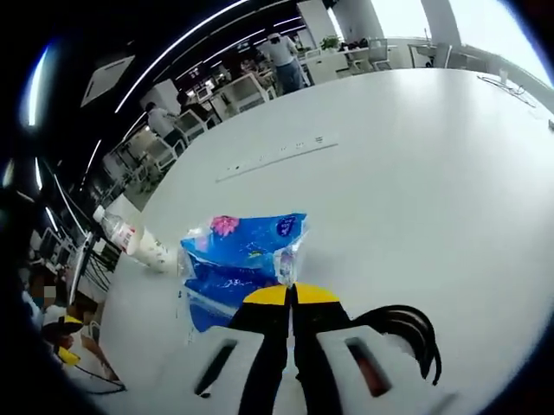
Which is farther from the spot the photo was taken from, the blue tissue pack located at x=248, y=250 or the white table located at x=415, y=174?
the white table
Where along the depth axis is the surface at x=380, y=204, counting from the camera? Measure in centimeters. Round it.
approx. 21 cm
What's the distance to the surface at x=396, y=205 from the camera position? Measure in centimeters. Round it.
approx. 20 cm
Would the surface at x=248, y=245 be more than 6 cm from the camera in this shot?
yes
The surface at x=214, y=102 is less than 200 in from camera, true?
yes
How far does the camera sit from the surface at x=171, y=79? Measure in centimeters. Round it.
approx. 344 cm
